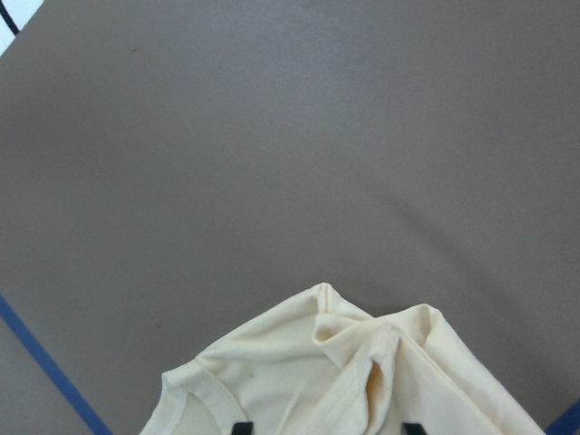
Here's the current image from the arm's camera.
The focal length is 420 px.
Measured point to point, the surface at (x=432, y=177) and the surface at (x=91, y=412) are 25cm apart.
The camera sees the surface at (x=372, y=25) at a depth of 24cm.
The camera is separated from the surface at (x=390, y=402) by 20cm.
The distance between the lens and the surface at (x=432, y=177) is 23cm.
